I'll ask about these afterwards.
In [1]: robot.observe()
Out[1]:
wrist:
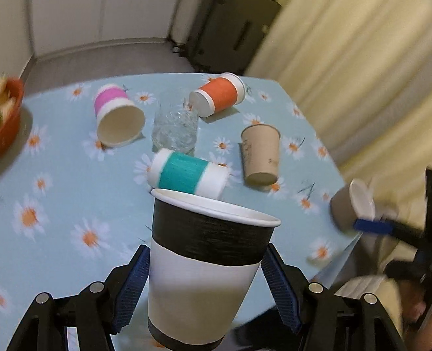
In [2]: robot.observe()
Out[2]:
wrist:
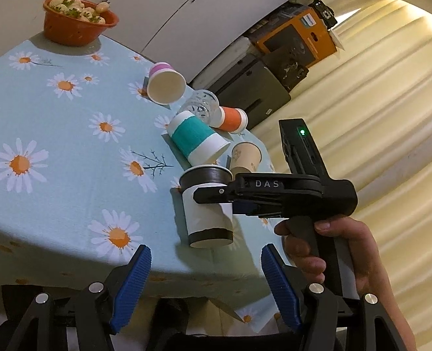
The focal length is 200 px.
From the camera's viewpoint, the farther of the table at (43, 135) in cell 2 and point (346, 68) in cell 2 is point (346, 68) in cell 2.
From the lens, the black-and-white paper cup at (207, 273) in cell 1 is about 3.1 inches away.
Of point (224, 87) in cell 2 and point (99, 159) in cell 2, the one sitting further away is point (224, 87) in cell 2.
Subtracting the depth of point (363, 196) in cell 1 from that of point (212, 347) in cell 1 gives -10.6 inches.
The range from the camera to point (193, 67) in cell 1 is 48.2 inches.
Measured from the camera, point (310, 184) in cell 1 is 15.6 inches away.
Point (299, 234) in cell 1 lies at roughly 12.8 inches from the camera.
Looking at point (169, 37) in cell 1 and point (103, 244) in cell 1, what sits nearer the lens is point (103, 244) in cell 1.
